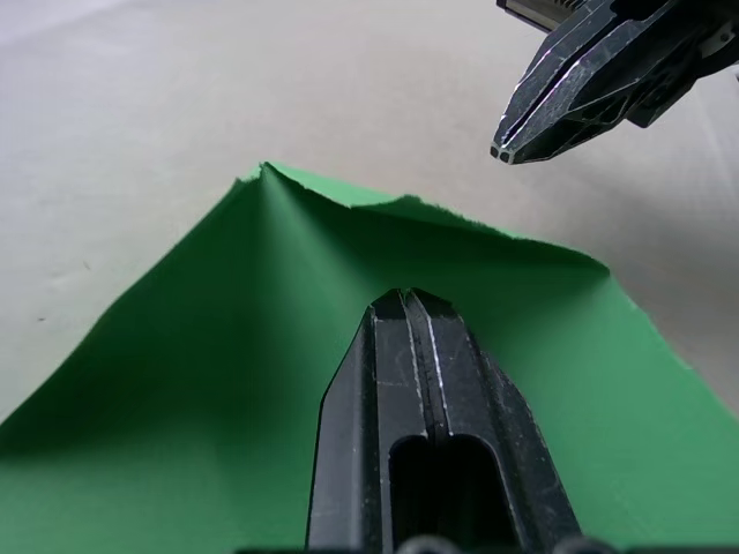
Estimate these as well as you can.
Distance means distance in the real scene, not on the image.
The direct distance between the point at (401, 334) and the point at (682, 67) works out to 132 millimeters.
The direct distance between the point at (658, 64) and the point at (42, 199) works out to 166 millimeters.
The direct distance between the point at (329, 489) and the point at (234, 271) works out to 64 millimeters.
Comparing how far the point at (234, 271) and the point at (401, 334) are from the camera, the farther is the point at (234, 271).
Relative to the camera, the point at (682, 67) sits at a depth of 136 millimeters.
